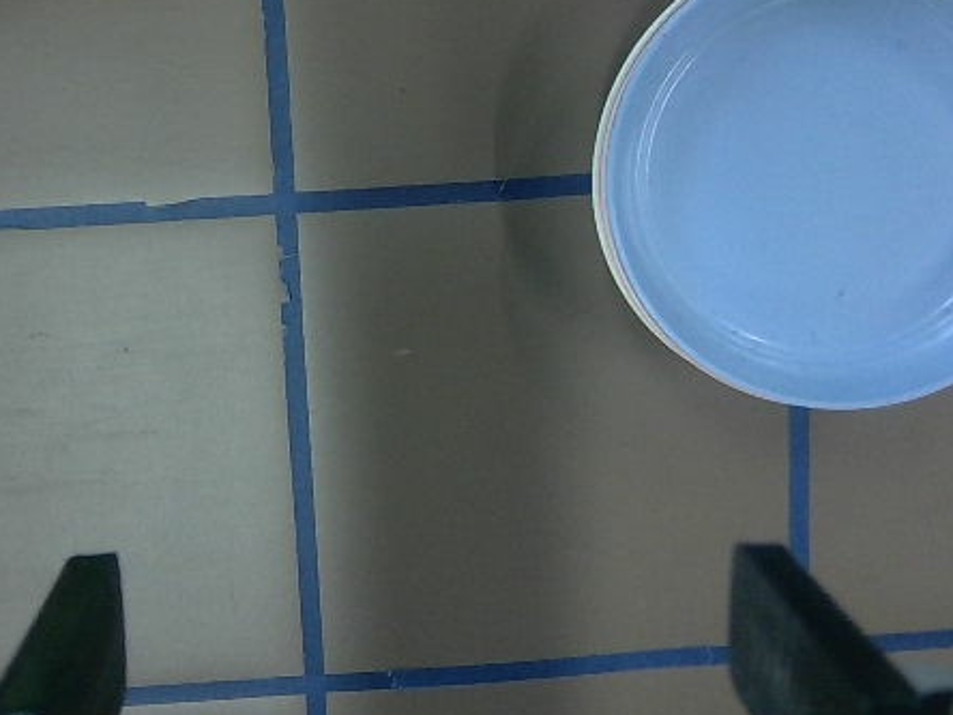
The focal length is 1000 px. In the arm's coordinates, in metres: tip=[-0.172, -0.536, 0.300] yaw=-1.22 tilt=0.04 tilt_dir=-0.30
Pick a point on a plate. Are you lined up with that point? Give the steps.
Plate: pixel (812, 140)
Spot straight below the gripper: (357, 284)
Error right in the picture ~ 0.210 m
Error up in the picture ~ 0.063 m
Picture right, in the arm's axes = (cos(yaw), sin(yaw)) = (cos(-1.22), sin(-1.22)) = (0.344, -0.939)
Picture up, in the arm's axes = (-sin(yaw), cos(yaw)) = (0.939, 0.344)
Move = error right * picture right + error up * picture up = 0.210 * (0.344, -0.939) + 0.063 * (0.939, 0.344) = (0.131, -0.176) m
New position = tip + move = (-0.172, -0.536) + (0.131, -0.176) = (-0.041, -0.712) m
Distance to move = sqrt(0.131**2 + (-0.176)**2) = 0.219 m
Lined up (within 0.02 m)? 0.219 >= 0.02, so no
